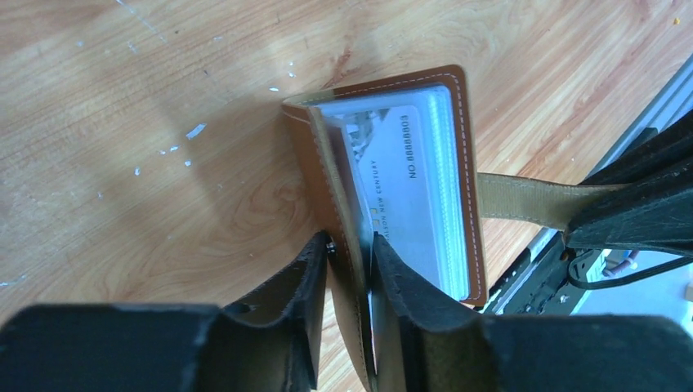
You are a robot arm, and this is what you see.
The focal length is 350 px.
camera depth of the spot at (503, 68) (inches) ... 10
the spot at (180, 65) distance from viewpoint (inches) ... 5
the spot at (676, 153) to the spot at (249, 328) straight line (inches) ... 5
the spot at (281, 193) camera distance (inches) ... 7
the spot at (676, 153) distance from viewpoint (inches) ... 4
